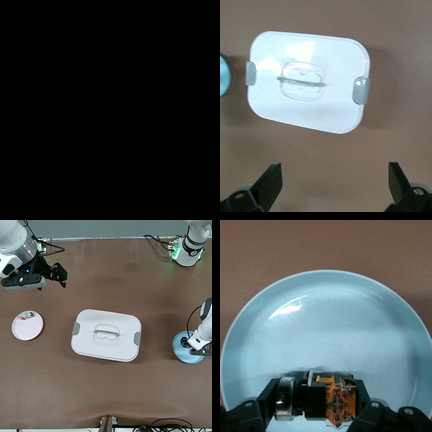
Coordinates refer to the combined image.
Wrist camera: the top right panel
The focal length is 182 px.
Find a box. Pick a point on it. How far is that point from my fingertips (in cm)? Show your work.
Where the fingertips would meet: pixel (335, 166), depth ≈ 16.4 cm
Box: pixel (304, 113), depth ≈ 48.2 cm
Ahead = object depth − fingertip depth = 48.2 − 16.4 = 31.8 cm
Right of the fingertips ≈ -10.2 cm
Down from the fingertips ≈ -2.5 cm
Straight-line distance = √(ahead² + right² + down²) = √(31.8² + (-10.2)² + (-2.5)²) = 33.5 cm
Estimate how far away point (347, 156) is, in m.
0.631
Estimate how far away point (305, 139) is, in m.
0.658
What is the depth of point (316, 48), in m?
0.454
